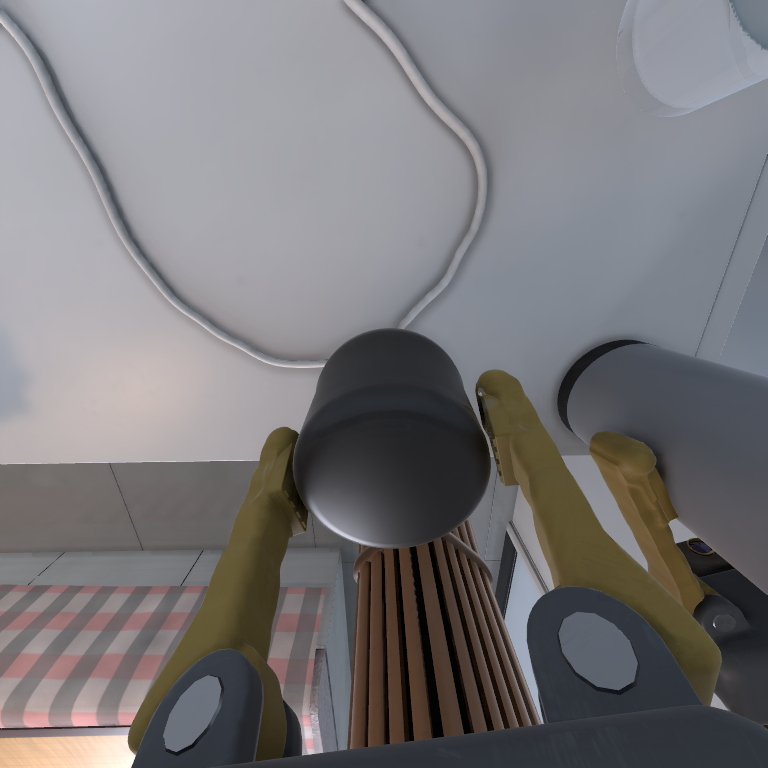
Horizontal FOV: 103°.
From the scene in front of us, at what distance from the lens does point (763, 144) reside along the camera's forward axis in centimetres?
16.8

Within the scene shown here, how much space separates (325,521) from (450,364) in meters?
0.08

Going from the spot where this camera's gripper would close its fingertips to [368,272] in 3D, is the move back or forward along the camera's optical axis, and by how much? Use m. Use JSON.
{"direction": "forward", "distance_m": 0.055}

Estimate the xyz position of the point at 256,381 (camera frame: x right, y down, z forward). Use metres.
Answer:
(-0.090, -0.002, 0.213)

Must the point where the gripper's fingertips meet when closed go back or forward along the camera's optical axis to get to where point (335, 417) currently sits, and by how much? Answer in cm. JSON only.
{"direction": "back", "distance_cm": 4.4}

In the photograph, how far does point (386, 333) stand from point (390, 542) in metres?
0.09

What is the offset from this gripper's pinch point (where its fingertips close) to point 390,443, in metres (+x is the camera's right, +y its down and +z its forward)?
(-0.001, -0.002, -0.042)

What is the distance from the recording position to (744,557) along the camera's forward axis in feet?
0.35

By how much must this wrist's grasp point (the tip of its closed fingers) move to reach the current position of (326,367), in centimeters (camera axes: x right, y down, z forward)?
(-3.0, -2.8, 0.8)

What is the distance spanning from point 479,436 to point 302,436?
56mm

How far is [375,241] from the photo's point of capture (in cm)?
18.3

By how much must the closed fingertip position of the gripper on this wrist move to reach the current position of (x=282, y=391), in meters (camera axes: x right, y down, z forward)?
(-0.076, -0.014, 0.082)

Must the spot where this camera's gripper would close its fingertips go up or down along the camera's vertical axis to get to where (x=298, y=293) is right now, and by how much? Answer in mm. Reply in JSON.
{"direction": "up", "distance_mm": 78}

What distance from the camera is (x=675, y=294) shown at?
0.20 m

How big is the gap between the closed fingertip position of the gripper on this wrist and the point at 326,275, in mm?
111

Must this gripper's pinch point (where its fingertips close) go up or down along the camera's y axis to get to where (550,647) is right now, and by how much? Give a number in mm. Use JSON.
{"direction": "down", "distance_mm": 19}

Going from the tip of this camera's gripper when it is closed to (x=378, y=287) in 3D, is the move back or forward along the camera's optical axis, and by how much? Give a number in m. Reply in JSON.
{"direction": "forward", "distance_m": 0.058}

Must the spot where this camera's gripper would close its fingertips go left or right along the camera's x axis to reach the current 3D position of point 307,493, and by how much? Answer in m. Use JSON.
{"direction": "left", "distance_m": 0.029}

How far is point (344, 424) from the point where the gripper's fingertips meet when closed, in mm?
47

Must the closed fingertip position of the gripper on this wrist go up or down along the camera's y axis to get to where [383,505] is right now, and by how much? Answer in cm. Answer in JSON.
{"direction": "down", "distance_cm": 2.2}
